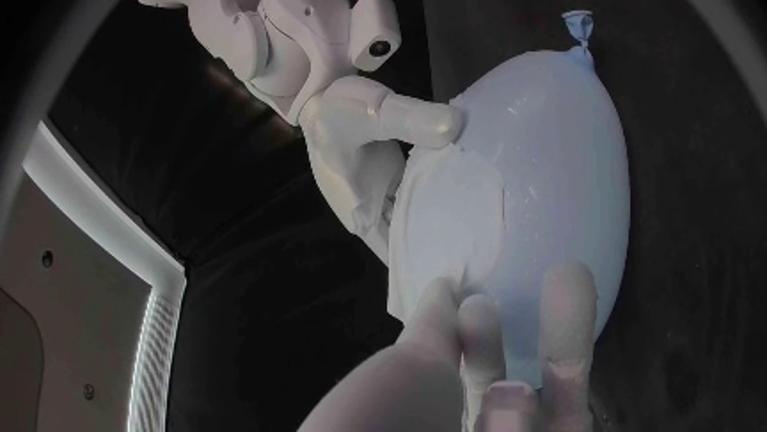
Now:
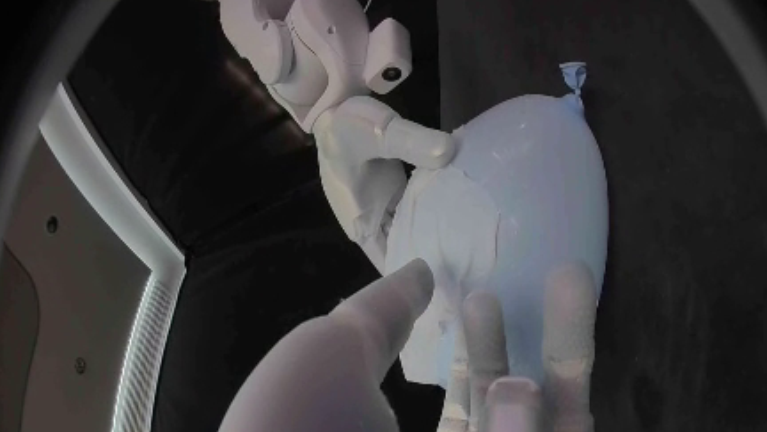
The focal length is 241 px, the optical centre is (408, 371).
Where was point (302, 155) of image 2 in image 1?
[293, 149]
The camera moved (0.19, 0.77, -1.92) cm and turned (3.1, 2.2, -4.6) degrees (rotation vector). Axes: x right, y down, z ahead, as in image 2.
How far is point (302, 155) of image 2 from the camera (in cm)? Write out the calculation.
Match in image 1: (293, 149)
Lens distortion: too large to triangulate
Estimated depth ≈ 77.9 cm
